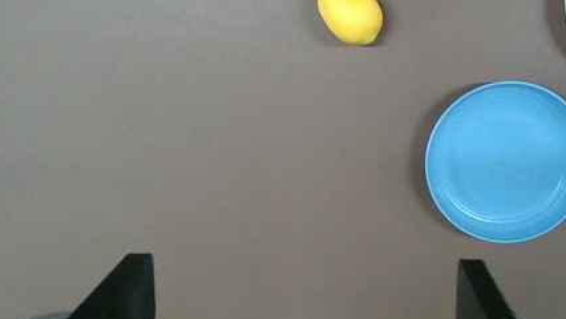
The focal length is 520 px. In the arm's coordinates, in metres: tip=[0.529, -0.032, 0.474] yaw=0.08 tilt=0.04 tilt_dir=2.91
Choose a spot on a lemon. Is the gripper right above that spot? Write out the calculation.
Lemon: at (351, 11)
Where the gripper would land: (346, 110)
Offset right in the image ≈ 0.009 m
Offset up in the image ≈ 0.117 m
Image right, in the arm's axes = (cos(yaw), sin(yaw)) = (cos(0.08), sin(0.08)) = (0.997, 0.080)
Image up, in the arm's axes = (-sin(yaw), cos(yaw)) = (-0.080, 0.997)
Move = offset right × image right + offset up × image up = 0.009 × (0.997, 0.080) + 0.117 × (-0.080, 0.997) = (0.000, 0.117) m
New position = tip + move = (0.529, -0.032) + (0.000, 0.117) = (0.529, 0.085) m
Length of the move = √(0.000² + 0.117²) = 0.117 m
Lined up (within 0.02 m)? 0.117 ≥ 0.02, so no
